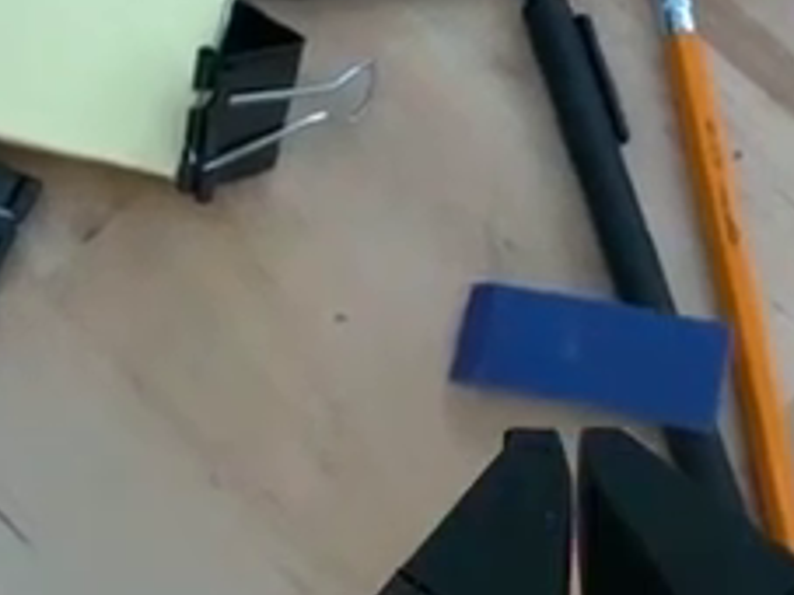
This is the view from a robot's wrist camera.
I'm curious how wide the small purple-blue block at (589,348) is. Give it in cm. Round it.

Around 2 cm, I'd say.

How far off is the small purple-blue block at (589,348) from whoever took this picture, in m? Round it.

0.21 m or so.

